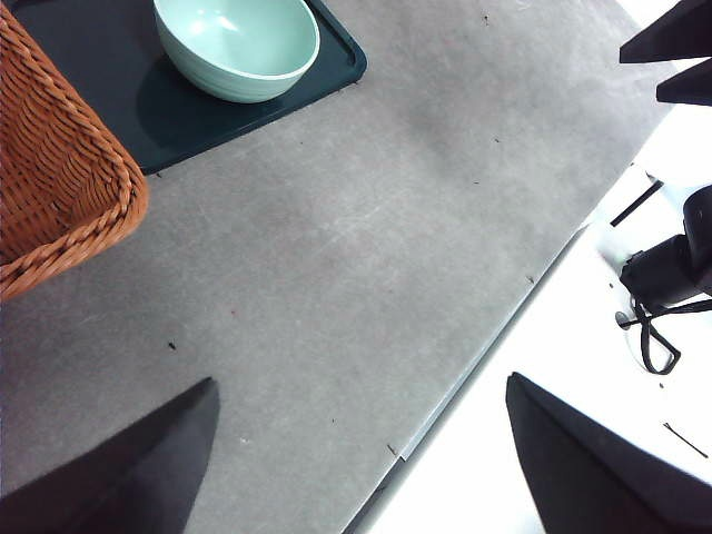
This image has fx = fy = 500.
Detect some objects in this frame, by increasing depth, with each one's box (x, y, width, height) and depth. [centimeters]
1. brown wicker basket: [0, 3, 149, 297], 29.2 cm
2. dark tray: [8, 0, 358, 174], 37.2 cm
3. light green bowl: [154, 0, 165, 103], 42.3 cm

